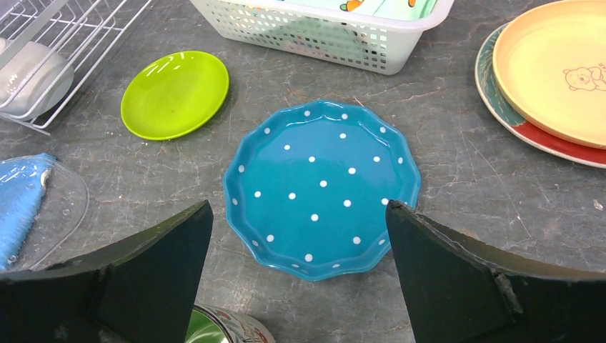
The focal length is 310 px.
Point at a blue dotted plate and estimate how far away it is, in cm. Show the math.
Pixel: (321, 189)
Edge pixels: (271, 267), (367, 109)
Apparent size = √((367 − 271)² + (267 − 109)²) = 185 px
Real size ≈ 19.4 cm
Distance from the camera = focal length × real size / apparent size = 310 × 19.4 / 185 = 32.5 cm
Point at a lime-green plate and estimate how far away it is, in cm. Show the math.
Pixel: (175, 93)
Edge pixels: (122, 121), (227, 69)
Apparent size = √((227 − 122)² + (121 − 69)²) = 117 px
Real size ≈ 15.1 cm
Distance from the camera = focal length × real size / apparent size = 310 × 15.1 / 117 = 40.0 cm
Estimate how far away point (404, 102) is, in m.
0.368
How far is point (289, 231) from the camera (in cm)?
30.4
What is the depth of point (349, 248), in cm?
28.8
